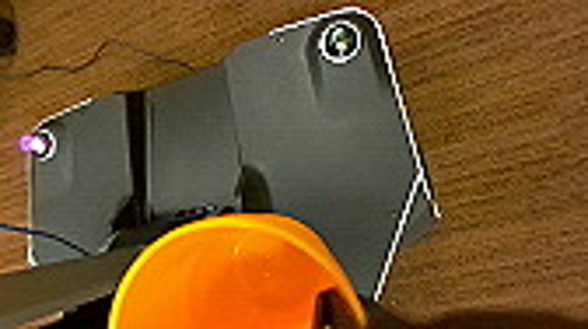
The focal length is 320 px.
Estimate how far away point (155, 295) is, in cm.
11.9
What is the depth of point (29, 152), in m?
0.563
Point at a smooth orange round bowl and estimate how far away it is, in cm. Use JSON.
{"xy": [236, 271], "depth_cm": 15.8}
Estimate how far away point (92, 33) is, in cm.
78.8
